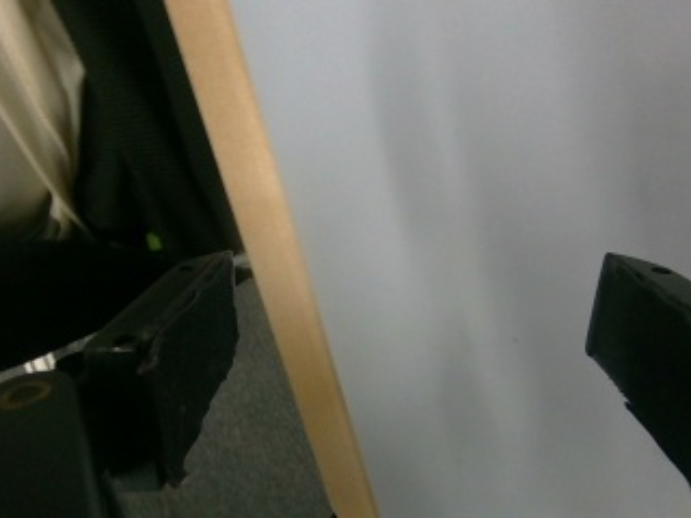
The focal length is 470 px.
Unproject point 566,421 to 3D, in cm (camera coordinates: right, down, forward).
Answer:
(9.2, 6.8, 19.1)

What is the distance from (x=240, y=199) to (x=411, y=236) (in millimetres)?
71

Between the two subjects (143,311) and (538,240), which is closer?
(143,311)

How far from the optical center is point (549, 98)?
0.524 feet

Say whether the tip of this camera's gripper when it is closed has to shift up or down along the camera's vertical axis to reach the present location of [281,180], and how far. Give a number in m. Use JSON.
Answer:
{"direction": "up", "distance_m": 0.038}

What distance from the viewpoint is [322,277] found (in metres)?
0.196

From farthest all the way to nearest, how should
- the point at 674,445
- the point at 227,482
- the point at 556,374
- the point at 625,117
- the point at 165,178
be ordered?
1. the point at 227,482
2. the point at 165,178
3. the point at 556,374
4. the point at 625,117
5. the point at 674,445

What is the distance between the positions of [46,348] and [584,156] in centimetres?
31.7

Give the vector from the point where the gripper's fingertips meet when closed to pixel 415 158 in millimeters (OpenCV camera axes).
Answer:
(13, -44, 64)

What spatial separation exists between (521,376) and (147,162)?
0.711 feet

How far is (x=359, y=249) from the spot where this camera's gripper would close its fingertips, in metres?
0.079

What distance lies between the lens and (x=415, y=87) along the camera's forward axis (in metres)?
0.169

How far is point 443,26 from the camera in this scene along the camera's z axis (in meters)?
0.161

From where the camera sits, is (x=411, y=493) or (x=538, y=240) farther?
(x=411, y=493)

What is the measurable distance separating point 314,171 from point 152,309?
0.118m

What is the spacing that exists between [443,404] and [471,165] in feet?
0.335

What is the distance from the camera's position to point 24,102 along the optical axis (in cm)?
24.0

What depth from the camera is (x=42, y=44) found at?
0.231 metres

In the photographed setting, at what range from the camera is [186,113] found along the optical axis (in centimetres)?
24.1

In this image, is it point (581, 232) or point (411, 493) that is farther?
point (411, 493)

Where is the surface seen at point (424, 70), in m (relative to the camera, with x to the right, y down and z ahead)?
(0.028, -0.068, 0.166)

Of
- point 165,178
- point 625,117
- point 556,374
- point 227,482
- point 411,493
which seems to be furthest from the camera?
point 227,482

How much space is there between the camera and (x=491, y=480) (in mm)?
206

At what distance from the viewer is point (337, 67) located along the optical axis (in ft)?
0.566

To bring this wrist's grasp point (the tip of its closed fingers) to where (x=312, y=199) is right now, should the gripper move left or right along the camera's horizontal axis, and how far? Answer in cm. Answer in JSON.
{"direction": "left", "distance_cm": 2.7}

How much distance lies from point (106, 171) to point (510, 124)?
0.718 feet

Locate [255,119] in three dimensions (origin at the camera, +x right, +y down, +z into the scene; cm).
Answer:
(-3.5, -5.4, 18.4)
